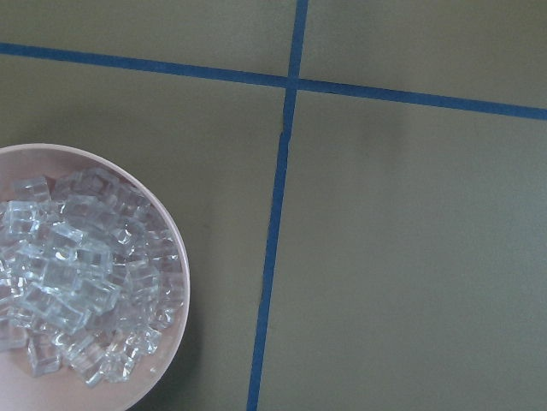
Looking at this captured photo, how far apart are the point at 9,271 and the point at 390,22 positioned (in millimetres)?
384

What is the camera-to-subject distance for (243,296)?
370 millimetres

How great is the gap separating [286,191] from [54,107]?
227 mm

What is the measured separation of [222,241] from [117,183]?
0.359ft

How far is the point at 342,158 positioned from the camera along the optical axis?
1.196 feet

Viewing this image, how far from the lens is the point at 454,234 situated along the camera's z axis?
0.368 meters

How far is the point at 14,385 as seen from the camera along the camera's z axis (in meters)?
0.313

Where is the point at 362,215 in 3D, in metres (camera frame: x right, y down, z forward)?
(0.082, 0.010, 0.367)

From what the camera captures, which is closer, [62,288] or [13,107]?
[62,288]

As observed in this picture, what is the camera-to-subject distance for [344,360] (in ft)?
1.225

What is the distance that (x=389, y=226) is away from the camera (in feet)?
1.207

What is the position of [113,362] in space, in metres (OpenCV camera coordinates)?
(-0.129, 0.126, 0.315)

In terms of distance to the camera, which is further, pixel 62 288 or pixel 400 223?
pixel 400 223

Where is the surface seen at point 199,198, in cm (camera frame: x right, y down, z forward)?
(-6.9, -0.6, 36.6)

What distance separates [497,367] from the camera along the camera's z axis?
0.374 meters

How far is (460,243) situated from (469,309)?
6.3cm

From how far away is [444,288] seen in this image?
371mm

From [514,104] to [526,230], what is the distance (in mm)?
118

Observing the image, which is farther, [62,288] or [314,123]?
[314,123]

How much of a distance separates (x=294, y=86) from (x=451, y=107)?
146mm

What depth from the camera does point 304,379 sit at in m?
0.374
